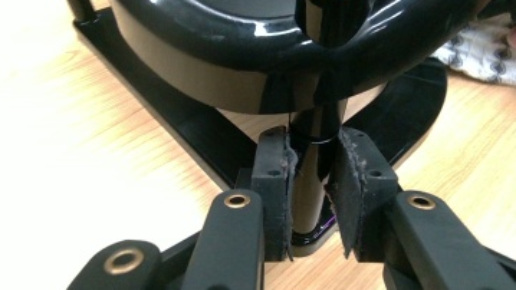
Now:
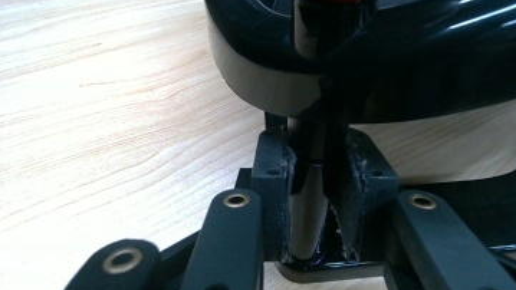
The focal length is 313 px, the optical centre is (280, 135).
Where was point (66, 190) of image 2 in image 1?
out of view
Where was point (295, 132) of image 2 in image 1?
on the gripper
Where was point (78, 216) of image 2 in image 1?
out of view
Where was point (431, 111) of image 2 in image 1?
on the gripper
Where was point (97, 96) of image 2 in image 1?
out of view
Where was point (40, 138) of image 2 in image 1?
out of view
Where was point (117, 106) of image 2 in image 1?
out of view
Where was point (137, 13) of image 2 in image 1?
out of view
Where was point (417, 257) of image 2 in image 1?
on the gripper
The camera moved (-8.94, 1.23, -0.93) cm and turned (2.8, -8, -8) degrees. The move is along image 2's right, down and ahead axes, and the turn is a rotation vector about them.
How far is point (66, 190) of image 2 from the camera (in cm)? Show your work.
Match in image 1: out of view, so can't triangulate
Depth ≈ 16.8 cm
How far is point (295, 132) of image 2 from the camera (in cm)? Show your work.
Match in image 1: it moves with the camera, so can't triangulate
Depth ≈ 8.5 cm
